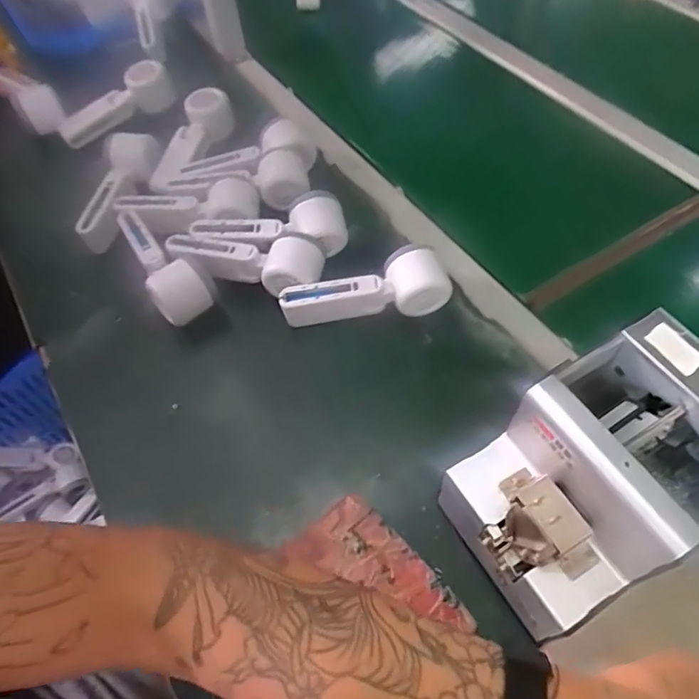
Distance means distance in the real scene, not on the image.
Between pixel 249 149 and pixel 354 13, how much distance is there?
1.644 feet

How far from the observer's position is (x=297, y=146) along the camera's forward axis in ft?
2.227

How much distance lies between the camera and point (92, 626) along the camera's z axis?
0.878 ft

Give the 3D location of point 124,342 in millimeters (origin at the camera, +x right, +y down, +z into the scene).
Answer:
(-240, -7, 572)

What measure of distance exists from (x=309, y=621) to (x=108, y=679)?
34.9 cm

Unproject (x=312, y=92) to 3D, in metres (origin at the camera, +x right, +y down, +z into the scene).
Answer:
(-0.080, -0.558, 1.164)

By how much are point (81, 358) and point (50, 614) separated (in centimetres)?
35.3

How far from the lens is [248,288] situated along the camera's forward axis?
58.5 cm

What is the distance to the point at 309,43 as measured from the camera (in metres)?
1.001

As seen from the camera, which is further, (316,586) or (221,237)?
(221,237)

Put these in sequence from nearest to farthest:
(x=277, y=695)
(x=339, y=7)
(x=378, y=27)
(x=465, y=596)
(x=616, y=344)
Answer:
(x=277, y=695), (x=616, y=344), (x=465, y=596), (x=339, y=7), (x=378, y=27)

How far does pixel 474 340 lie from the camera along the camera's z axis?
53.5 centimetres

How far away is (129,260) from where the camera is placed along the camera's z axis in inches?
39.29

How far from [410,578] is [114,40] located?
2.709ft

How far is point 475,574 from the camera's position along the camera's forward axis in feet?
1.384

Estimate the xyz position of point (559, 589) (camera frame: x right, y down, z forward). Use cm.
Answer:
(13.5, 15.3, 34.3)

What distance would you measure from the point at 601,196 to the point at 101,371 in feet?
3.013

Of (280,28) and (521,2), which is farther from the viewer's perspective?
(521,2)

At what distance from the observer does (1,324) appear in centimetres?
87.7

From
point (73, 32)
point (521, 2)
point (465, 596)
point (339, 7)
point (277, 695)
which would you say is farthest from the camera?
point (521, 2)

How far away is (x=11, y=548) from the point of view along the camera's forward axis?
264 millimetres

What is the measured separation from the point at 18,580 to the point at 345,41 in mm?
1081
